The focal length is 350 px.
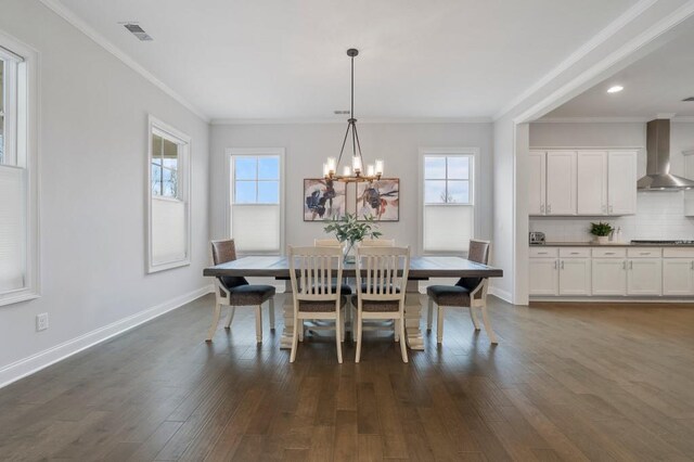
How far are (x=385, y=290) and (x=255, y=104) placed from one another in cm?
356

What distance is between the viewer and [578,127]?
5.61 meters

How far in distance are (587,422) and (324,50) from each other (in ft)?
12.0

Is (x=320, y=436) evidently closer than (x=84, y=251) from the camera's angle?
Yes

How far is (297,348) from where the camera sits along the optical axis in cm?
323

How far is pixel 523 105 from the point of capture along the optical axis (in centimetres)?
484

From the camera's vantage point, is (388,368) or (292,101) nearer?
(388,368)

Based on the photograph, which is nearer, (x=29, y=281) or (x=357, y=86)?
(x=29, y=281)

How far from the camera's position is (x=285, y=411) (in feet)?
6.87

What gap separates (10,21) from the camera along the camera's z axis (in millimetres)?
2471

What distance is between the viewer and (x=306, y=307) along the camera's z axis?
2.98 metres

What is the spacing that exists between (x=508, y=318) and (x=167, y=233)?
4464 millimetres

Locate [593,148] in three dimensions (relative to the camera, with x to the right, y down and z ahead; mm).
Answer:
(3721, -1251, 5312)

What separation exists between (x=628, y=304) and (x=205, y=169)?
6787 mm

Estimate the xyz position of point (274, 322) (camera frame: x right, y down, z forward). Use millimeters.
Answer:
(-810, 1029, 3955)

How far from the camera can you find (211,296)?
5.52 meters

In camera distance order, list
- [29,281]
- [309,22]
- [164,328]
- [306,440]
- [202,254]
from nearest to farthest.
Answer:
1. [306,440]
2. [29,281]
3. [309,22]
4. [164,328]
5. [202,254]

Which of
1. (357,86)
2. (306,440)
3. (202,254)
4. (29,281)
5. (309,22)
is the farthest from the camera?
(202,254)

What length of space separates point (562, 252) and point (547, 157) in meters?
1.44

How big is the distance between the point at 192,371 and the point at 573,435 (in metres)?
2.51

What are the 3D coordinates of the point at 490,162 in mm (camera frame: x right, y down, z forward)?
(2396, -1148, 5875)

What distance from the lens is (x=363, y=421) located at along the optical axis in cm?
199

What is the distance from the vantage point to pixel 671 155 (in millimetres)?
5570
